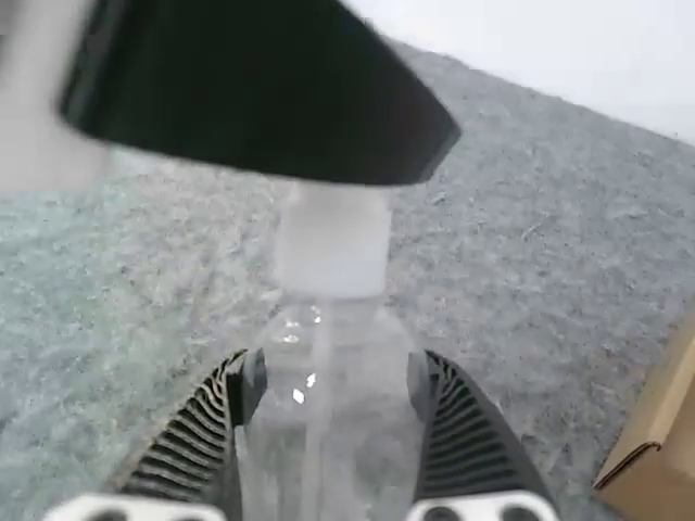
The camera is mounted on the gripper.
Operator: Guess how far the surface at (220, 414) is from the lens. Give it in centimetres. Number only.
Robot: 9.7
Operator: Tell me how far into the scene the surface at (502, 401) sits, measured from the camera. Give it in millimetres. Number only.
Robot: 252
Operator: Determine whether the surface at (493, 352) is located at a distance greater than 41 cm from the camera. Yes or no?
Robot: no
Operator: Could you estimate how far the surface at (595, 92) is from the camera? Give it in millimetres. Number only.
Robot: 433
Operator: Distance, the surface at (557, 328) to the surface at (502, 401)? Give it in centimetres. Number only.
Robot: 6.1
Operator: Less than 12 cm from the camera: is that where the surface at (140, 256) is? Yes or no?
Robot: no
